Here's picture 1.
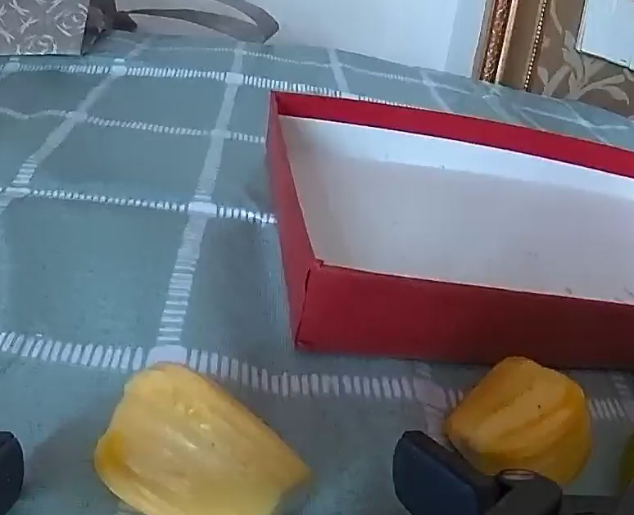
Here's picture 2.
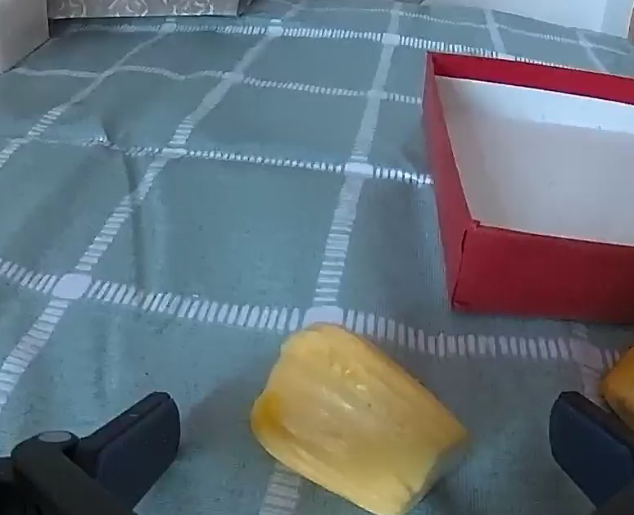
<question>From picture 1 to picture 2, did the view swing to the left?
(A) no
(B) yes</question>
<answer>(B)</answer>
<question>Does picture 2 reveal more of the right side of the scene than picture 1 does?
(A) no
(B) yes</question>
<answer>(A)</answer>
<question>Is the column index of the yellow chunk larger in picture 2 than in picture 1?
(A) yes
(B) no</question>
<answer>(A)</answer>
